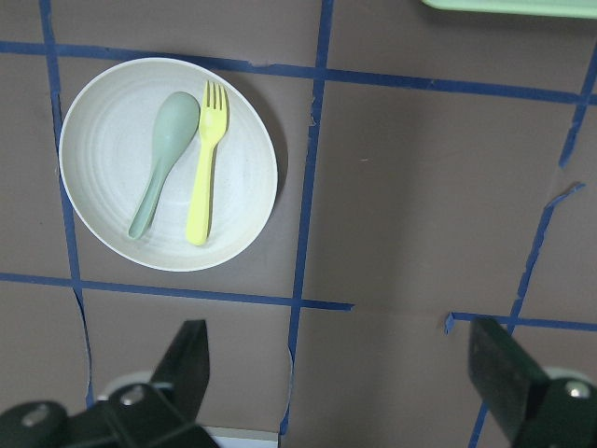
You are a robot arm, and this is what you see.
In the image, to point at the fork at 215,103, up or down for the end effector? Answer: up
up/down in my cam frame to face the plate at 110,117 Answer: up
What's the along-axis gap between the gripper tips and the spoon at 177,120 (mm)? Roughly is fine. Answer: 254
Left of the end effector or right of it, where's the plate at 110,117? Answer: left
